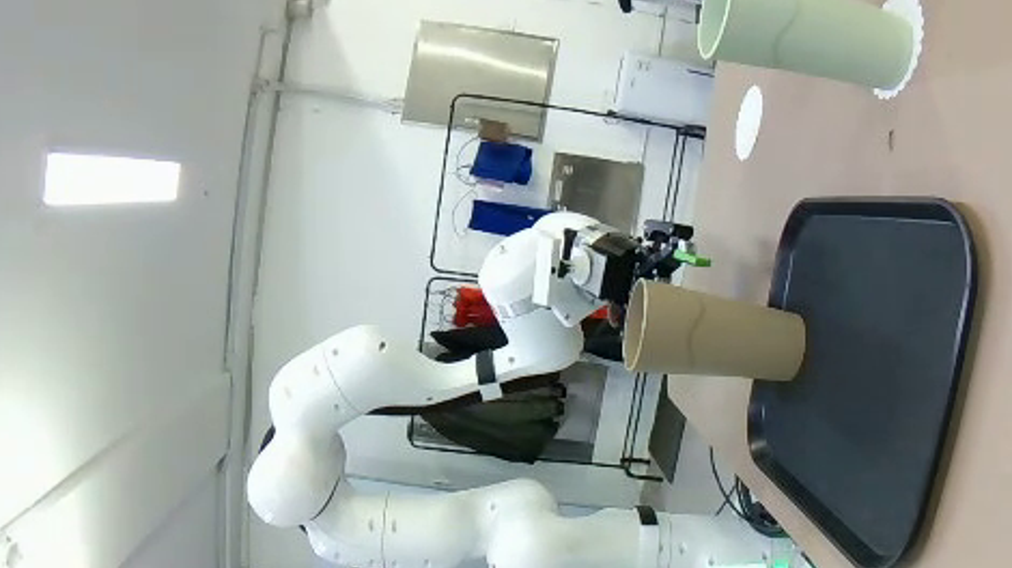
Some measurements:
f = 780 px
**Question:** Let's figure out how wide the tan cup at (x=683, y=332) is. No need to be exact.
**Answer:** 0.07 m

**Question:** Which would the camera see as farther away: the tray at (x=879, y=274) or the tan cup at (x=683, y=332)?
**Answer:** the tan cup

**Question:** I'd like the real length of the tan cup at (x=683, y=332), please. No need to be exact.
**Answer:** 0.17 m

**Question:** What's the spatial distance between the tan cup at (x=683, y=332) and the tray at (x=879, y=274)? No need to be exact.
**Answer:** 0.18 m

